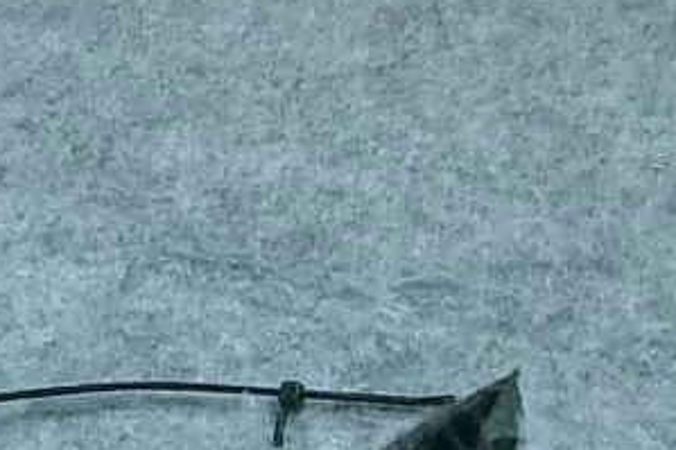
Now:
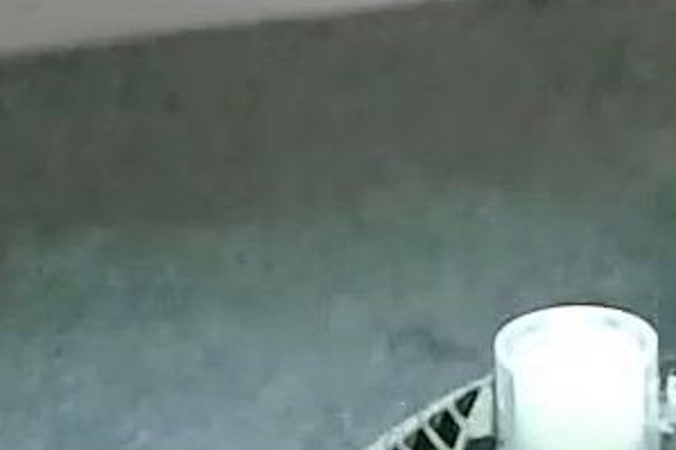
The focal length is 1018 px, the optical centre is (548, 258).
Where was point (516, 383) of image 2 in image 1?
moved
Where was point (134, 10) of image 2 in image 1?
out of view
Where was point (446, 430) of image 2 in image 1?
on the gripper
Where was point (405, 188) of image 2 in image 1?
out of view
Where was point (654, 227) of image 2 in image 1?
out of view
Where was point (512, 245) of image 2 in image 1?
out of view
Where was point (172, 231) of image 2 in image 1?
out of view
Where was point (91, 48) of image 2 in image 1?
out of view
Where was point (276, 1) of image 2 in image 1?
out of view
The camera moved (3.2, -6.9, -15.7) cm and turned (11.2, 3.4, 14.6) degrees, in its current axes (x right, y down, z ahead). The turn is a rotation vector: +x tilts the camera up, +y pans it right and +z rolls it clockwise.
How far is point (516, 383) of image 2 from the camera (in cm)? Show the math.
Same point in image 1: it moved, so can't triangulate
Depth ≈ 11.9 cm
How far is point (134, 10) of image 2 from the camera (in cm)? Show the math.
Same point in image 1: out of view, so can't triangulate
Depth ≈ 50.1 cm
